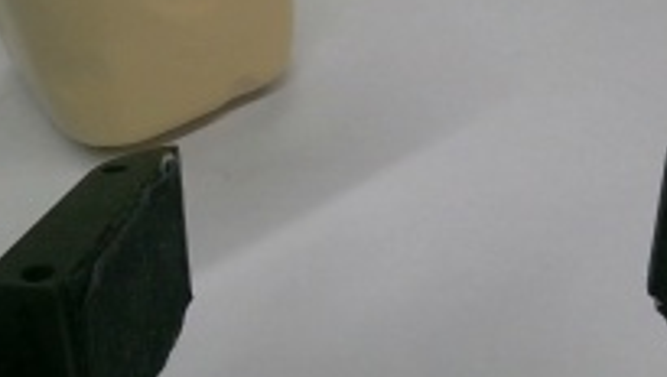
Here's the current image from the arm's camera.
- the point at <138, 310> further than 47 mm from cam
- yes
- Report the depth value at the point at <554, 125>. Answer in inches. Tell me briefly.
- The point at <554, 125> is at a depth of 9.5 in.
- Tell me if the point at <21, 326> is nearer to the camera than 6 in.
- yes
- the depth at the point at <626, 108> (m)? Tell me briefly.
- From the lens, the point at <626, 108> is about 0.246 m away.
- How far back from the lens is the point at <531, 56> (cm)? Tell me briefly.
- The point at <531, 56> sits 26.5 cm from the camera.
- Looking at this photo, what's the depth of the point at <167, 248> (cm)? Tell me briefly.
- The distance between the lens and the point at <167, 248> is 9.9 cm.
